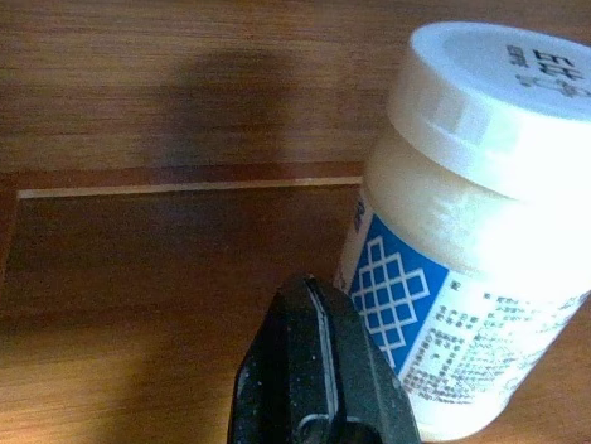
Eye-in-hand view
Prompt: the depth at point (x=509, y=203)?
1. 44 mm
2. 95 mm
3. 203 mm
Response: 2

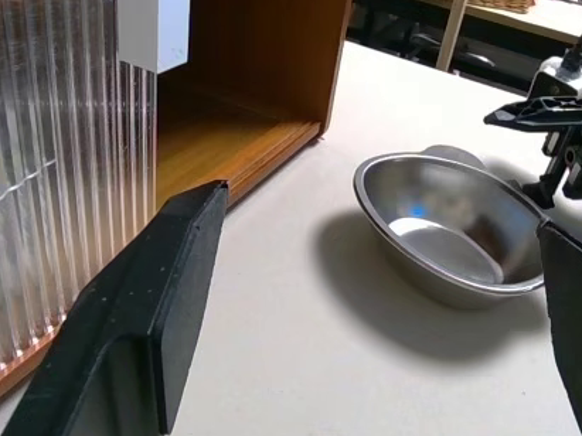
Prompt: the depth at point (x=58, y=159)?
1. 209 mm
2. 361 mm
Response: 1

